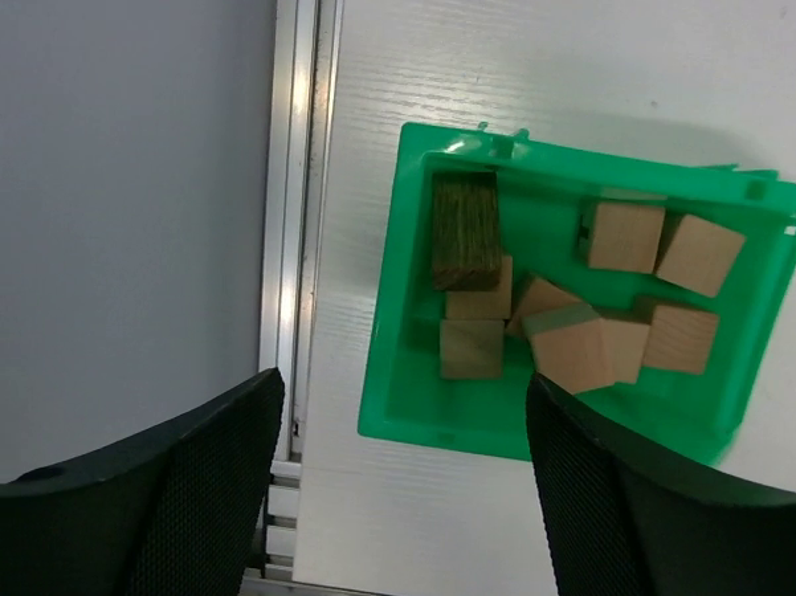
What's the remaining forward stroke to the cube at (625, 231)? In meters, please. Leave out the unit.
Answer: 0.091
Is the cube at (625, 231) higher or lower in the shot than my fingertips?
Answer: higher
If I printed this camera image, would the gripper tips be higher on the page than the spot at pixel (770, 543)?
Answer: yes
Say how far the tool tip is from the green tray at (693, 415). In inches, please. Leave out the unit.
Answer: 6.7
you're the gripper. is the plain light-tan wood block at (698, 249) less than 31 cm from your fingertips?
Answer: yes
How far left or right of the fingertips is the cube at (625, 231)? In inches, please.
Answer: right by 3.6
